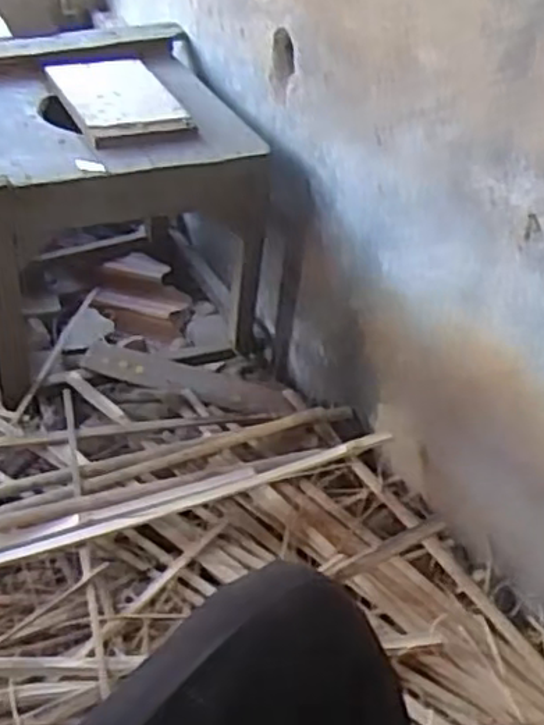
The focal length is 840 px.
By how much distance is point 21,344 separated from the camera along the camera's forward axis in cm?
137.8

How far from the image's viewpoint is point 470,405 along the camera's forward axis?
109.2 cm

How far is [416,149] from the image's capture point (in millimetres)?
1029

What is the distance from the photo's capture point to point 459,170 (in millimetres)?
963

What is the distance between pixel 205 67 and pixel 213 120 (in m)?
0.20

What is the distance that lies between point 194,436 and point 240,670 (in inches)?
20.98

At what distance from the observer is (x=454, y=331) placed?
1.07 metres

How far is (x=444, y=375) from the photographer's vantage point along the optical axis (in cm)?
111.6

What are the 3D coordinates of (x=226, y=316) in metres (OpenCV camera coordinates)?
(-0.084, -0.084, 1.534)

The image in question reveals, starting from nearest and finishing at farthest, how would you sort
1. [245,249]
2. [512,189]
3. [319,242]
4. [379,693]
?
[379,693] → [512,189] → [319,242] → [245,249]

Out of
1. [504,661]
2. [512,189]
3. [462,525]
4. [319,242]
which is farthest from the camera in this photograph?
[319,242]

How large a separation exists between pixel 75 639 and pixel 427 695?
16.61 inches

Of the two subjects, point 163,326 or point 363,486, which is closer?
point 363,486

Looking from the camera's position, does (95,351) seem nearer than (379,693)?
No

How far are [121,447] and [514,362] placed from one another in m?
0.58

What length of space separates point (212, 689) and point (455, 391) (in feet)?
1.71

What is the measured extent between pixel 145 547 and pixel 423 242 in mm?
538

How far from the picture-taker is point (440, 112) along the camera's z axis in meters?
0.96

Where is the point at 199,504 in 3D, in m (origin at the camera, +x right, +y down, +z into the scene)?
(-0.098, 0.192, 1.134)

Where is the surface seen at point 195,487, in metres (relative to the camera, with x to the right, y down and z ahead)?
(-0.103, 0.168, 1.129)

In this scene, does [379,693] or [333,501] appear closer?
[379,693]

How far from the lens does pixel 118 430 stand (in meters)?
1.26

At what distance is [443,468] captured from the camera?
1161mm
